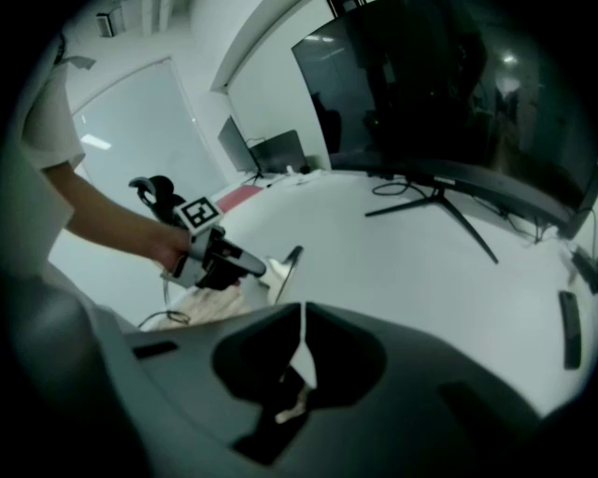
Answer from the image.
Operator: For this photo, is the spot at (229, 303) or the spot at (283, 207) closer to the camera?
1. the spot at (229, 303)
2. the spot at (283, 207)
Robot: 2
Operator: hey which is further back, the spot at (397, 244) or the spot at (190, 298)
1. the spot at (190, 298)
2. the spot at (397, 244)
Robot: 1
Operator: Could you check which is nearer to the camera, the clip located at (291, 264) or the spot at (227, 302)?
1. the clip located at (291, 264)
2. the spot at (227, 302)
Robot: 1
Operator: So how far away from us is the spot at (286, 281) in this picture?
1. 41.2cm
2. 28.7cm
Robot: 2
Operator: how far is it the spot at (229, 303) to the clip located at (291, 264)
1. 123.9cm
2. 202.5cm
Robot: 1
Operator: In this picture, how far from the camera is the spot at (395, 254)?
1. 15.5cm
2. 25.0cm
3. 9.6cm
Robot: 2
